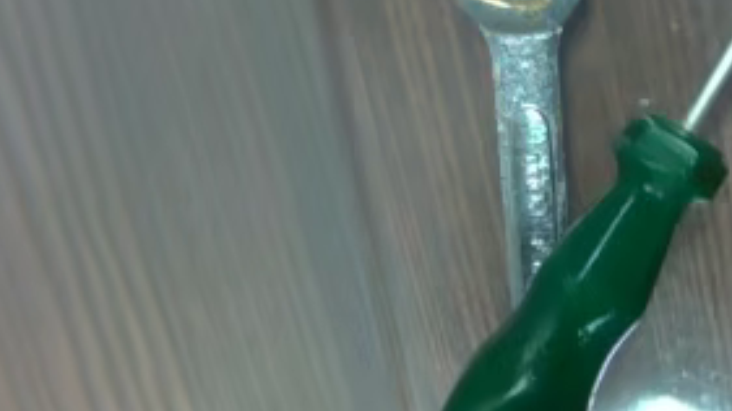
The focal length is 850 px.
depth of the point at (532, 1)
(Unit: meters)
~0.123 meters
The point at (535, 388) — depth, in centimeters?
~11.5 centimeters
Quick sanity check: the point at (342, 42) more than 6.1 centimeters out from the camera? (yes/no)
yes
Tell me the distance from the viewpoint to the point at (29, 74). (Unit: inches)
~6.4 inches
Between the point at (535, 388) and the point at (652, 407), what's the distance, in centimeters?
~3.6 centimeters
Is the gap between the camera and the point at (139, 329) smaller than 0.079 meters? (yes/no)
no
